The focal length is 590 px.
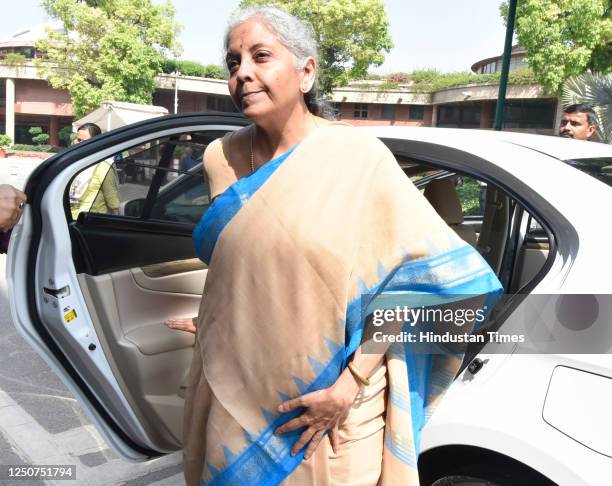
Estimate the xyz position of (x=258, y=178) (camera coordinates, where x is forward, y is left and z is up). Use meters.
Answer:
(1.46, 0.12, 0.16)

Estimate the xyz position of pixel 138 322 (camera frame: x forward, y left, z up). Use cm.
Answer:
(252, 72, -34)

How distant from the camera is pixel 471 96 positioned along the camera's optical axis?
33.2 m

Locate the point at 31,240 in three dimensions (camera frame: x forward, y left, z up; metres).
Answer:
(2.09, 0.97, 0.01)

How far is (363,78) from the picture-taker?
111ft

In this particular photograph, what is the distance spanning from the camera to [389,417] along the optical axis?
147cm

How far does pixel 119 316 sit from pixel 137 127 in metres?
0.78

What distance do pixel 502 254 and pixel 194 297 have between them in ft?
4.38

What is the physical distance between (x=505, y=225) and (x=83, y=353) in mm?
1701

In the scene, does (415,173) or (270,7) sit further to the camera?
(415,173)

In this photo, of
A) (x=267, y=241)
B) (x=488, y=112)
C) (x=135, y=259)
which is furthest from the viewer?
(x=488, y=112)

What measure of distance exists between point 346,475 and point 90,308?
4.18 feet

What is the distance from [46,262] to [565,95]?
970 cm

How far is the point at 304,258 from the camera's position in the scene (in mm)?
1327

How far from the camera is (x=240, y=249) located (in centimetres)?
142

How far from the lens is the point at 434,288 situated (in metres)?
1.36

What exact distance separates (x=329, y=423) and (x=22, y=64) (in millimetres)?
37899

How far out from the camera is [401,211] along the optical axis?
1327 mm

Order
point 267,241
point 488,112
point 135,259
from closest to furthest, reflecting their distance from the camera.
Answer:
1. point 267,241
2. point 135,259
3. point 488,112

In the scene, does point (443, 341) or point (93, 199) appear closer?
point (443, 341)

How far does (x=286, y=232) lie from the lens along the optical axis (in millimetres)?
1347

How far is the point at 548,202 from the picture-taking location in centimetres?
165

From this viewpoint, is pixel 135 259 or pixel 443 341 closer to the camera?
pixel 443 341
